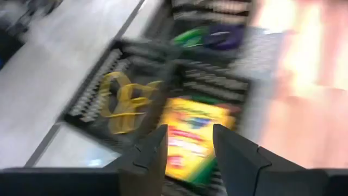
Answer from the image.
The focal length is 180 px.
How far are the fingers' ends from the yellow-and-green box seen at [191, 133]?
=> 10.5 cm
